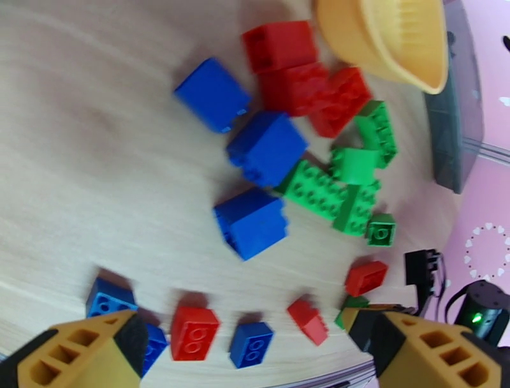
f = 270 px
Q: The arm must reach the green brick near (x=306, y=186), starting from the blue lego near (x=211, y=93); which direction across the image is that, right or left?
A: right
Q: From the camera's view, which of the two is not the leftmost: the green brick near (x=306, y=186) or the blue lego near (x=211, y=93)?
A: the green brick
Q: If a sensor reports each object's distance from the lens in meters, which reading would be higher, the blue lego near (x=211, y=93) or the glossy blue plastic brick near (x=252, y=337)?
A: the glossy blue plastic brick
